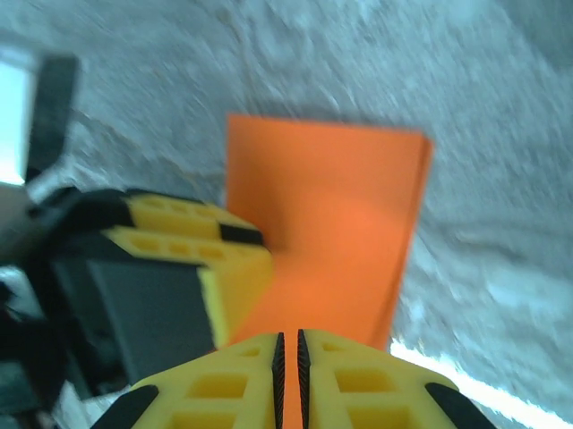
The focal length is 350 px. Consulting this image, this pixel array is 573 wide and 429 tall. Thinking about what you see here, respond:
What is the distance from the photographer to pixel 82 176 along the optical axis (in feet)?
0.935

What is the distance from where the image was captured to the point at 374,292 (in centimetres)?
14.1

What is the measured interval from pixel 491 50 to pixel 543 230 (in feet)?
0.190

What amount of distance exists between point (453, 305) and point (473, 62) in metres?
0.082

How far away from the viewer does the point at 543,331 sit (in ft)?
0.356

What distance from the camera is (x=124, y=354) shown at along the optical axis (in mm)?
123

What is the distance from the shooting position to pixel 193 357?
0.428 ft

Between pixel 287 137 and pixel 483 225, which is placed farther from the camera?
pixel 287 137

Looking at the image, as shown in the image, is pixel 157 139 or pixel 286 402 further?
pixel 157 139

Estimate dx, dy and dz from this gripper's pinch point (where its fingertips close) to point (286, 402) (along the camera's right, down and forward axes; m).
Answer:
(-0.001, 0.060, 0.082)

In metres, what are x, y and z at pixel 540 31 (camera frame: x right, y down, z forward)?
(0.073, -0.053, 0.101)

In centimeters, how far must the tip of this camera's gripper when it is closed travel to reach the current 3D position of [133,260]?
5.9

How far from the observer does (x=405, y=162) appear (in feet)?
0.420

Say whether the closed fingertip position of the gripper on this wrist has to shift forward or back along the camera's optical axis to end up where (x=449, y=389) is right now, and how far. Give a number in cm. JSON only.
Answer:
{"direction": "back", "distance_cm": 3.3}

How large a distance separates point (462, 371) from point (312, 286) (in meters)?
0.066

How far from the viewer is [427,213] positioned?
0.412 ft

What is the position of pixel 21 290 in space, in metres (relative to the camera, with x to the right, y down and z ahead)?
(-0.080, 0.023, 0.104)

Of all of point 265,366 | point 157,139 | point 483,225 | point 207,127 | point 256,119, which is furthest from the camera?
point 157,139

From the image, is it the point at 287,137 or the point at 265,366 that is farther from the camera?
the point at 287,137

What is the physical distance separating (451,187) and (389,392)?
0.081 meters

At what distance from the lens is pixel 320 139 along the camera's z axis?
0.486 ft

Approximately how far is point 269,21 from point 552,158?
0.125m

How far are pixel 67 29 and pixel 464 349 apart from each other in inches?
13.38

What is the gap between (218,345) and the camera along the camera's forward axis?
132mm

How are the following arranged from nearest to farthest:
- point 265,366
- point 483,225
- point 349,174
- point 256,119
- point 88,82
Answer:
point 265,366 < point 483,225 < point 349,174 < point 256,119 < point 88,82

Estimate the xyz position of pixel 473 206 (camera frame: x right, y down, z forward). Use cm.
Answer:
(6.2, -0.3, 11.6)

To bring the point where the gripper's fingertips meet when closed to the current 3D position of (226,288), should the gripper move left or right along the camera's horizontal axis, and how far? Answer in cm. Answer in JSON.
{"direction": "left", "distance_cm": 2.3}
